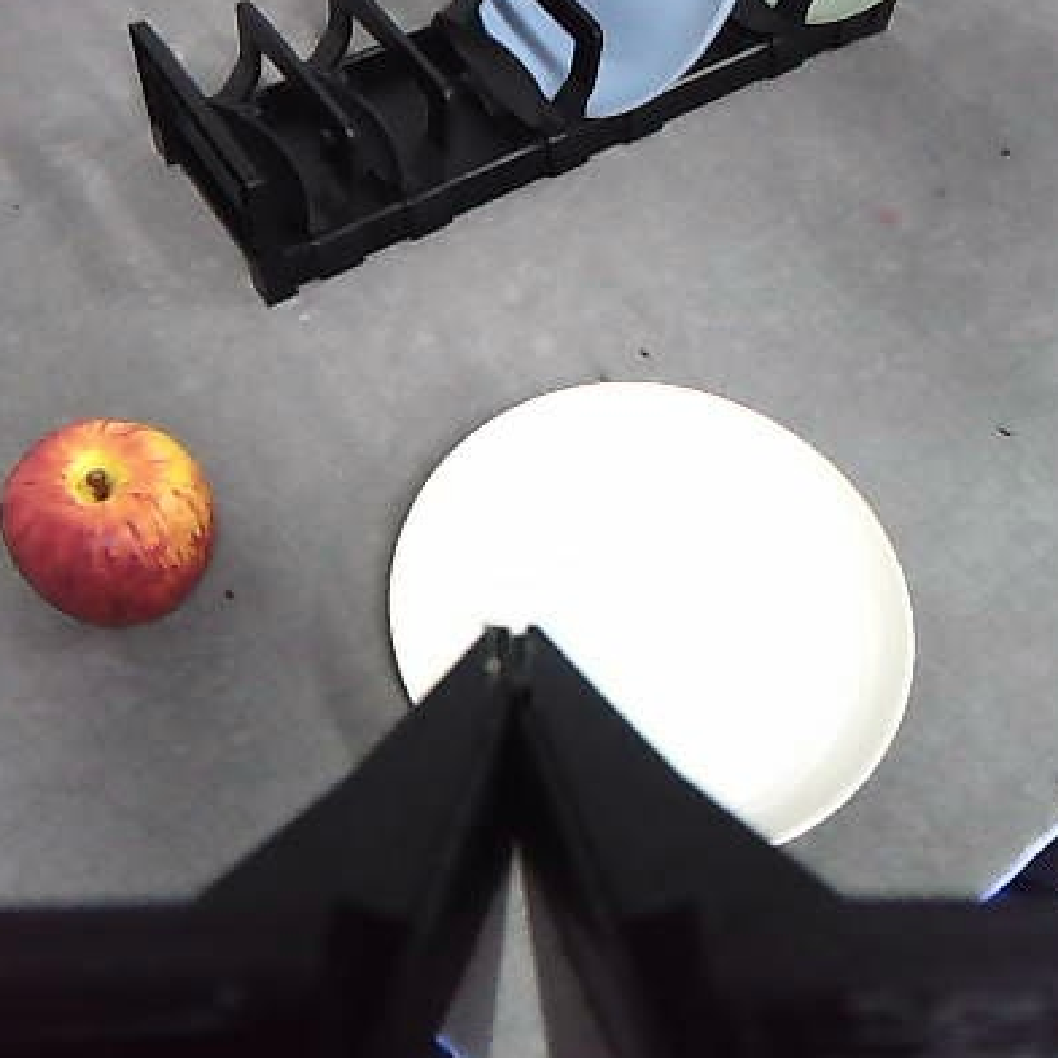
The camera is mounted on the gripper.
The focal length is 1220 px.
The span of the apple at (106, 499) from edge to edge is 0.073 m.
